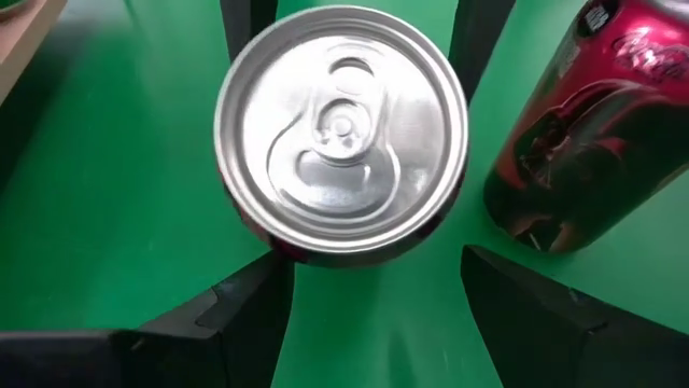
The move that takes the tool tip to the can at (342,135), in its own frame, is 11mm to the left, 41mm up and 14mm back.
